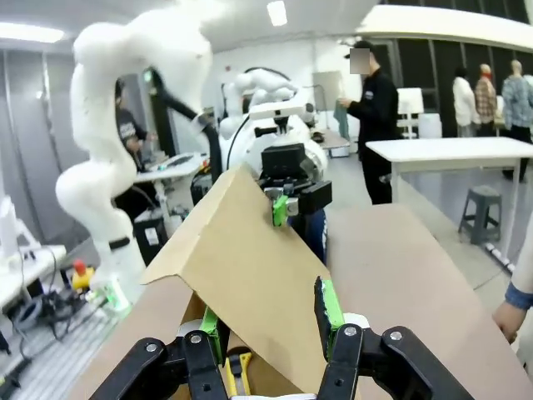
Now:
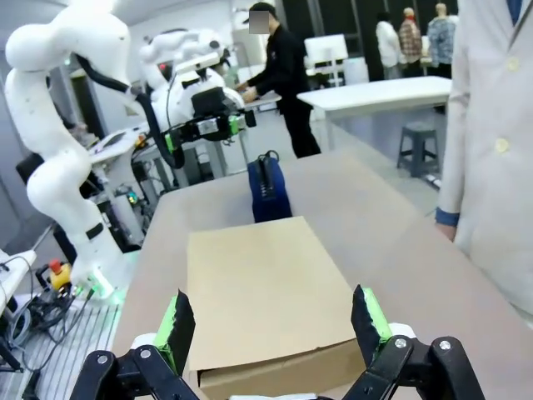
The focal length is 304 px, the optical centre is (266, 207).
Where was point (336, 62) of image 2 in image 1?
[412, 115]
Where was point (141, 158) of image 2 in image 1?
[201, 183]
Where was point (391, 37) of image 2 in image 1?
[466, 95]
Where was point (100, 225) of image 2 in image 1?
[126, 238]
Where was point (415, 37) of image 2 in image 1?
[490, 96]
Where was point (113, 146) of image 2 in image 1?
[177, 166]
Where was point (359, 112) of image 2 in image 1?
[426, 167]
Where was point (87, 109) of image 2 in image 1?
[162, 127]
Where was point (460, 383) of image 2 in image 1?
on the gripper
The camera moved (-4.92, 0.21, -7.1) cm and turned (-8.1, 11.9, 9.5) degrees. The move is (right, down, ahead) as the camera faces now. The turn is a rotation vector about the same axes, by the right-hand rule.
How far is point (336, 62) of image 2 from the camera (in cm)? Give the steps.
In image 1: (412, 115)
Lens distortion: too large to triangulate
Depth by eye ≈ 457.8 cm
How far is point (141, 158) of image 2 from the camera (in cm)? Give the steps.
In image 1: (201, 183)
Lens distortion: too large to triangulate
Depth by eye ≈ 206.0 cm
